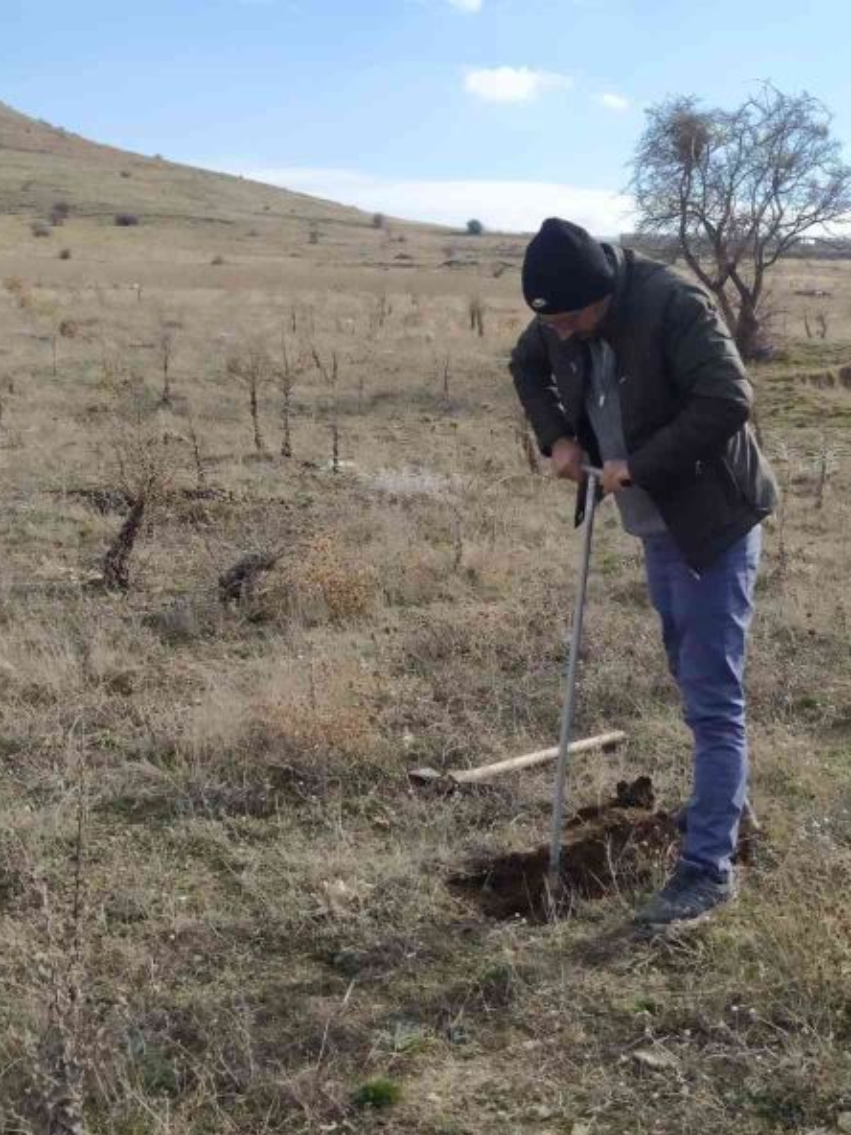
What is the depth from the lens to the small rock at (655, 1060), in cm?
281.8
